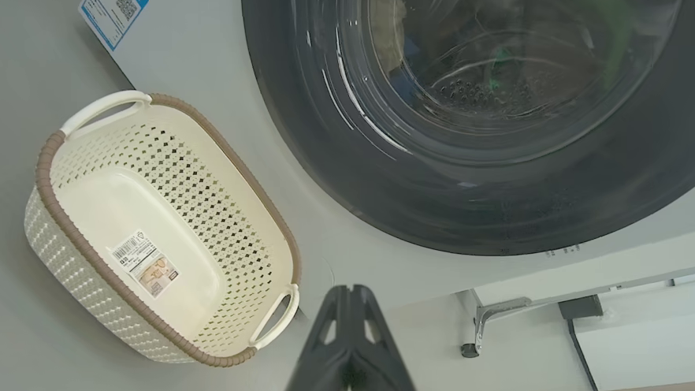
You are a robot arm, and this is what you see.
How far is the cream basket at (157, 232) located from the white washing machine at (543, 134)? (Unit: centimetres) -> 51.1 centimetres
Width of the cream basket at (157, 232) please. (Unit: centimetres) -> 29.7 centimetres
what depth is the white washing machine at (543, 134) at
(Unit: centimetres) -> 41.5 centimetres
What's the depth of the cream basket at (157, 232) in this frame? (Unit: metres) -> 0.549 metres
